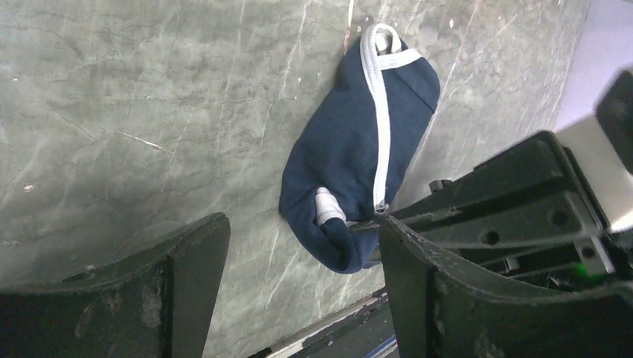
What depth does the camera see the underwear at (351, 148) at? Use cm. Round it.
18 centimeters

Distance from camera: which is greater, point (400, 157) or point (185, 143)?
point (400, 157)

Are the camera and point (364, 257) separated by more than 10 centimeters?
yes

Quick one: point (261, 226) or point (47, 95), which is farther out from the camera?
point (261, 226)

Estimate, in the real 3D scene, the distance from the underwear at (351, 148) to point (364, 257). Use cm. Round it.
6 centimeters

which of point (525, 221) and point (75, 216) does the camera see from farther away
point (525, 221)

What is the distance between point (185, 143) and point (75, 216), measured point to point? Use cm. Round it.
5 centimeters

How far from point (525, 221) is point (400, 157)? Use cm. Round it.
8 centimeters

